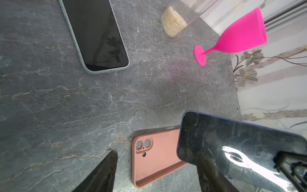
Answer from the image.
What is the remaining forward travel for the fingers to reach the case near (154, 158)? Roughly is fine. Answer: 0.07 metres forward.
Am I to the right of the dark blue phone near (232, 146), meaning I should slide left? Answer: No.
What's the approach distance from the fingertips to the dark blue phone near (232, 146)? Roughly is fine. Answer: 0.04 metres more.
